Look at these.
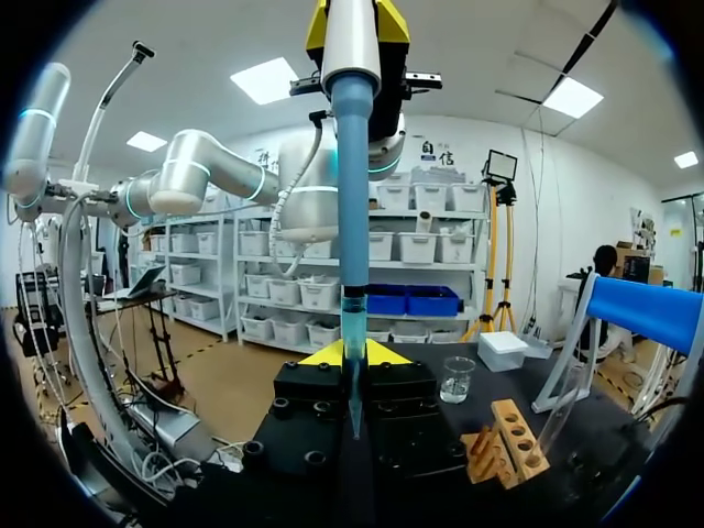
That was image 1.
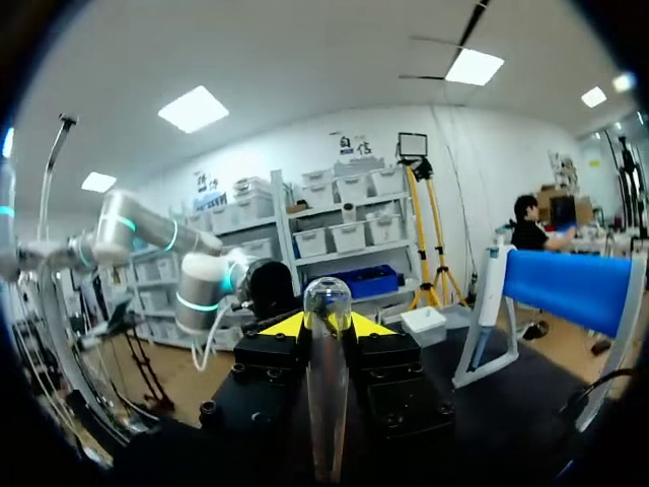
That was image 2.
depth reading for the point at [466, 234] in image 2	220 cm
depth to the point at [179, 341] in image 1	191 cm
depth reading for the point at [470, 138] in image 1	216 cm
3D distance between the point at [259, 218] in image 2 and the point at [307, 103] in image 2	143 cm
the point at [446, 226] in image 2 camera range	224 cm
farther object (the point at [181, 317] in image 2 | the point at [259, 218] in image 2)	The point at [259, 218] in image 2
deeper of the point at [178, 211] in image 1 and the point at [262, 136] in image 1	The point at [262, 136] in image 1
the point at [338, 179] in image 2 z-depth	190 cm
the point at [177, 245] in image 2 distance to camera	57 cm
